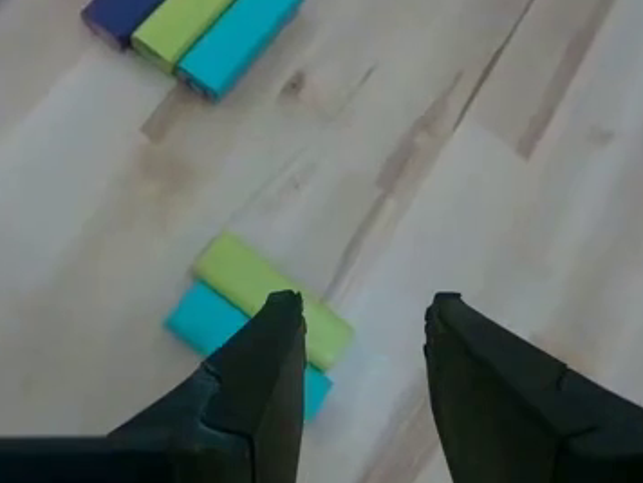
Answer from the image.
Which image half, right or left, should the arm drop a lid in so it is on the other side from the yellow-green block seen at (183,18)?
Right.
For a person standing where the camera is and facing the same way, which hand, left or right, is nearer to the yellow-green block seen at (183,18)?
Left.
